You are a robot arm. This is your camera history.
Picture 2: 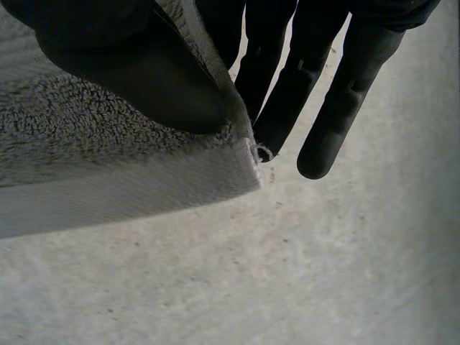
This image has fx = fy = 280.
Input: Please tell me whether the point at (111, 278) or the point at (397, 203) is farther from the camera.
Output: point at (397, 203)
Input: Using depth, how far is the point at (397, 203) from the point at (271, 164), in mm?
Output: 554
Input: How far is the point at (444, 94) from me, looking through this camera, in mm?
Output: 1035
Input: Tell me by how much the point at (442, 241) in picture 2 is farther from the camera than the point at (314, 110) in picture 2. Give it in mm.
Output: 388
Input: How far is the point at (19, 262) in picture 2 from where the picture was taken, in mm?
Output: 456
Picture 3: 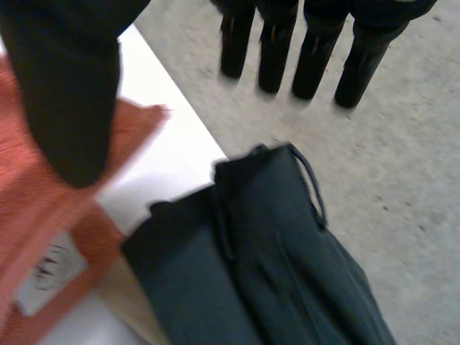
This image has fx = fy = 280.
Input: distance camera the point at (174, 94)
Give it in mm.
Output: 578
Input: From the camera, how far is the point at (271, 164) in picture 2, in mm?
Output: 690
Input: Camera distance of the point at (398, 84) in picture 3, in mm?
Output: 500
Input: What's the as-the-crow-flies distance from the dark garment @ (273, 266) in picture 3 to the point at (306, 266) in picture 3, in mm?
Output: 17
